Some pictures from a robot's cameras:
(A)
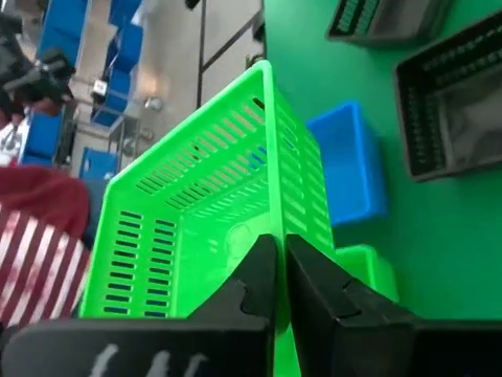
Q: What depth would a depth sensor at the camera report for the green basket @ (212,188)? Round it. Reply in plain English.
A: Measured from the camera, the green basket @ (212,188) is 21 centimeters away.
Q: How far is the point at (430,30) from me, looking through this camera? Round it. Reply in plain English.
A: From where the picture was taken, the point at (430,30) is about 32 centimeters away.
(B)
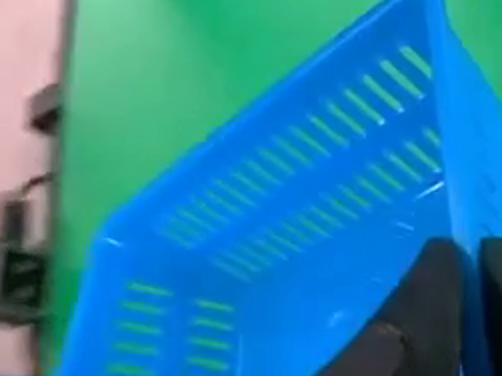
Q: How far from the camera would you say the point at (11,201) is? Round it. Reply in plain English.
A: From the lens, the point at (11,201) is about 50 centimeters away.
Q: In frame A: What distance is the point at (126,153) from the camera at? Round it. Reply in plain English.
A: Measured from the camera, the point at (126,153) is 346 centimeters away.
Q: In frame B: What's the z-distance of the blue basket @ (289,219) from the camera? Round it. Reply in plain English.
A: In camera coordinates, the blue basket @ (289,219) has a depth of 22 centimeters.
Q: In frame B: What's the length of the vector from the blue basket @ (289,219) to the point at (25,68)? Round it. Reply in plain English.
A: The Euclidean distance from the blue basket @ (289,219) to the point at (25,68) measures 192 centimeters.
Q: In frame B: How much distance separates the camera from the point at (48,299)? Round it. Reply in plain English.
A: The picture puts the point at (48,299) at a depth of 48 centimeters.
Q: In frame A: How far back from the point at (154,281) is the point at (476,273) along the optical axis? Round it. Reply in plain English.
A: Along the optical axis, the point at (476,273) is offset behind the point at (154,281) by 6 centimeters.
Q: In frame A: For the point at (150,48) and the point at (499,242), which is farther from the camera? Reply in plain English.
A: For the point at (150,48) versus the point at (499,242), the deeper object is the point at (150,48).
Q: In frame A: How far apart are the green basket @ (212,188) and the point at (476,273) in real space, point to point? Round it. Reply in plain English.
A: A straight line from the green basket @ (212,188) to the point at (476,273) would be 22 centimeters long.
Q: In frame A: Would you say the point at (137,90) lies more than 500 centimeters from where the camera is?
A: No.
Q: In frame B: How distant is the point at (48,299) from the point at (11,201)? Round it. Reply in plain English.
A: The point at (48,299) lies at a distance from the point at (11,201) of about 8 centimeters.
